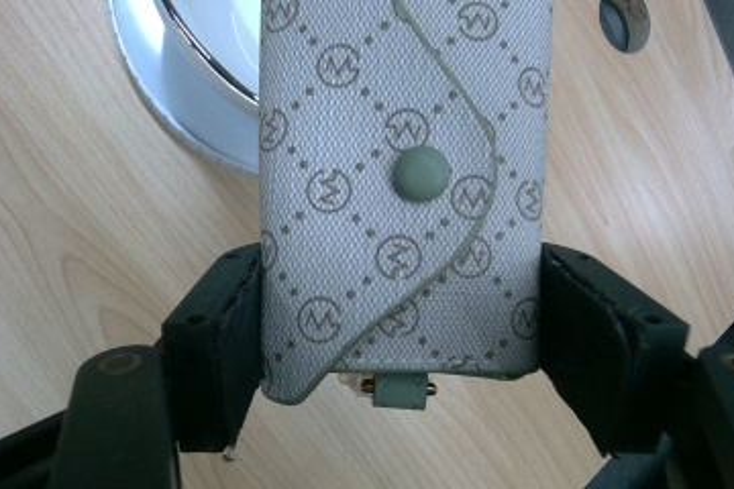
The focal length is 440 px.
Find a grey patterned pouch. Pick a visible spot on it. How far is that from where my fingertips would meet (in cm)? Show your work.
Where the fingertips would meet: at (399, 270), depth: about 11.2 cm
Grey patterned pouch: at (398, 78), depth: about 8.2 cm
Forward = object depth - fingertip depth = 8.2 - 11.2 = -3.0 cm
Right of the fingertips: about -0.2 cm
Down from the fingertips: about -3.7 cm
Distance = sqrt(forward^2 + right^2 + down^2) = sqrt((-3.0)^2 + (-0.2)^2 + (-3.7)^2) = 4.8 cm
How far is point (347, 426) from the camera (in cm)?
23.9
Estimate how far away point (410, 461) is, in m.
0.25
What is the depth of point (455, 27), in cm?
8.2
